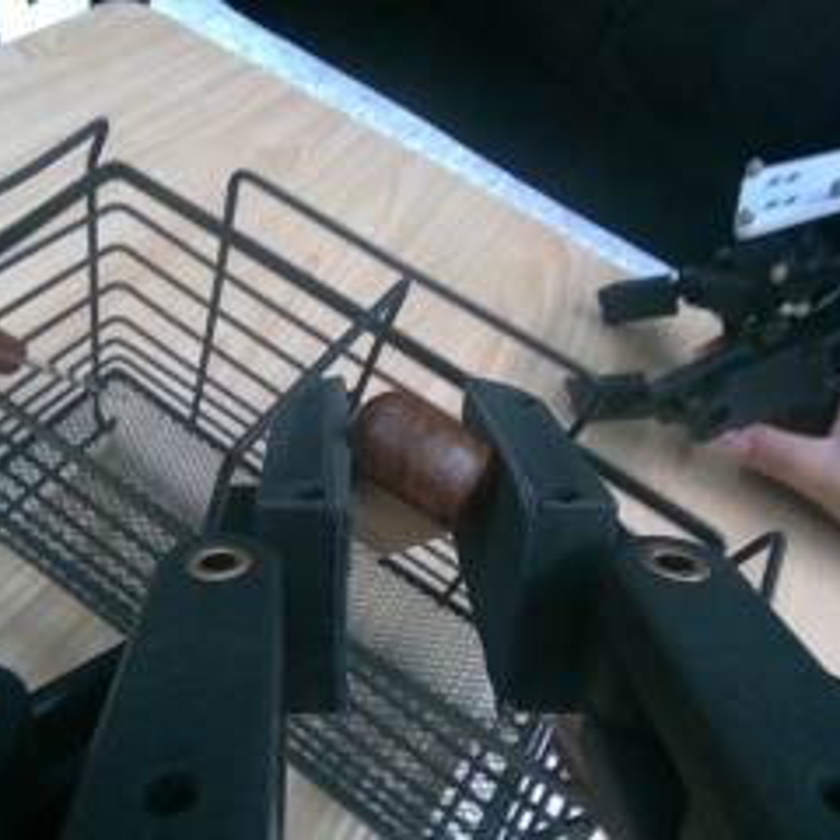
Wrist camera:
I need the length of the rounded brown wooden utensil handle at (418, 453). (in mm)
19 millimeters.

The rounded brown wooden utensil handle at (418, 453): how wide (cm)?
1.2 centimeters.

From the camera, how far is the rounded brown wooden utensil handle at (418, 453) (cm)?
9.3 centimeters.

